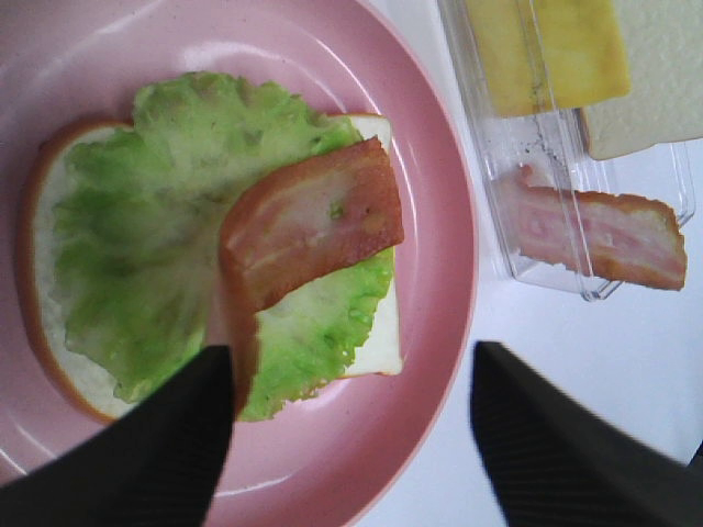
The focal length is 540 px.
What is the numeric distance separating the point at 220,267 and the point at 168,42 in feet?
0.263

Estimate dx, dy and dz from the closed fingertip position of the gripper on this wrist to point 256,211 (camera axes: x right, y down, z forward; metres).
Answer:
(-0.028, -0.040, 0.045)

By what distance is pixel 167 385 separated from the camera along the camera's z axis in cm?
9.7

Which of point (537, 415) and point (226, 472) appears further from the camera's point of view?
point (226, 472)

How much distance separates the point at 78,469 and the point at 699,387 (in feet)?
1.783

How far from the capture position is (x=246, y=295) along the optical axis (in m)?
0.159

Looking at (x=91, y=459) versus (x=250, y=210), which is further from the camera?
(x=250, y=210)

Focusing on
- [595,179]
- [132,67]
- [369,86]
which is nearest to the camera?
[132,67]

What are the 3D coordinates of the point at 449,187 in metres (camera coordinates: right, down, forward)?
(0.044, -0.023, 0.238)

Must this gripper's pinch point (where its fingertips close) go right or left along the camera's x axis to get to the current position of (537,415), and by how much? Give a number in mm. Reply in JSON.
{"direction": "right", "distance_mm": 30}

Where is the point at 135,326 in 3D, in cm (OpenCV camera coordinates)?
(-5.9, 2.4, 15.1)

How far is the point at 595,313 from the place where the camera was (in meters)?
0.372

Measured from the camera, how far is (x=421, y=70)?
0.217 m

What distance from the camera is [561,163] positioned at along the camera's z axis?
25.4cm

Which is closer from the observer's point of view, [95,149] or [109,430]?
[109,430]

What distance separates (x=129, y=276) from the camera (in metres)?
0.152

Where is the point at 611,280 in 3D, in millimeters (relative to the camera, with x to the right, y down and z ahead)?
(125, 20, 260)

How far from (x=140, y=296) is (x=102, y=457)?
82mm

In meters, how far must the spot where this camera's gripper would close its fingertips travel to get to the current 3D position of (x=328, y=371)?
0.079

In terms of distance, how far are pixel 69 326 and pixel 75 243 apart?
0.073 ft

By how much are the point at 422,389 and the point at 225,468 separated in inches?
3.39

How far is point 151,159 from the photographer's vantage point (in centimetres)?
15.9

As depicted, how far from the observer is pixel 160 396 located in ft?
0.305

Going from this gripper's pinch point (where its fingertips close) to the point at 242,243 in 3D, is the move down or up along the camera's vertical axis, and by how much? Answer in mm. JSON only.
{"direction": "up", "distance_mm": 31}

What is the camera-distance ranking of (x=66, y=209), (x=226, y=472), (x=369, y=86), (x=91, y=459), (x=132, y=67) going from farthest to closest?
(x=369, y=86), (x=226, y=472), (x=132, y=67), (x=66, y=209), (x=91, y=459)

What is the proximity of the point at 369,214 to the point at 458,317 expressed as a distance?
78mm

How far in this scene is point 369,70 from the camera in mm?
219
